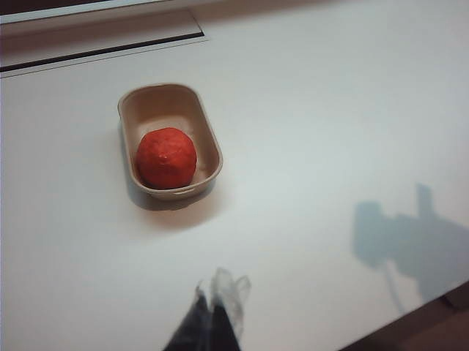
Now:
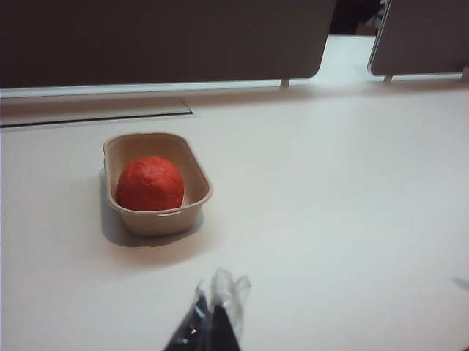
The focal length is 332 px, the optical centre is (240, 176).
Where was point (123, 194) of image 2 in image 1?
[142, 169]
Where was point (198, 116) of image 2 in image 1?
[210, 38]
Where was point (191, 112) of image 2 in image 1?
[202, 32]
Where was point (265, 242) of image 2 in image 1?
[270, 204]
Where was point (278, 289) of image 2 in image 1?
[277, 252]
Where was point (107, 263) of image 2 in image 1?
[136, 227]
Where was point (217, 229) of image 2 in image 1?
[228, 191]
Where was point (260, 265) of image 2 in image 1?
[264, 228]
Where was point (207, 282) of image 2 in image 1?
[218, 246]
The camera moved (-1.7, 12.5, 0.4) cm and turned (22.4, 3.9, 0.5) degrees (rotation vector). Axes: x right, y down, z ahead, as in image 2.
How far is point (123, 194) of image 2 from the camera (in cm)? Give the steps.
Same point in image 1: (142, 169)
Lens distortion: small
With the camera's turn undone = (142, 169) rotated by (-22.4, -3.9, -0.5) degrees = (109, 307)
Parallax in y = 307 - 194 = 113 px
Pixels from centre = 307 - 176 = 131 px
Depth = (focal length × move down - pixels from centre × move ahead) / parallax = (332 × 12.5 - 131 × 0.4) / 113 = (4150 - 52.4) / 113 = 4097.6 / 113 = 36.3 cm
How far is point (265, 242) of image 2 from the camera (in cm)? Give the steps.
Same point in image 1: (270, 204)
Lens distortion: small
With the camera's turn undone = (270, 204) rotated by (-22.4, -3.9, -0.5) degrees = (250, 346)
Parallax in y = 346 - 242 = 104 px
Pixels from centre = 346 - 176 = 170 px
Depth = (focal length × move down - pixels from centre × move ahead) / parallax = (332 × 12.5 - 170 × 0.4) / 104 = (4150 - 68) / 104 = 4082 / 104 = 39.2 cm
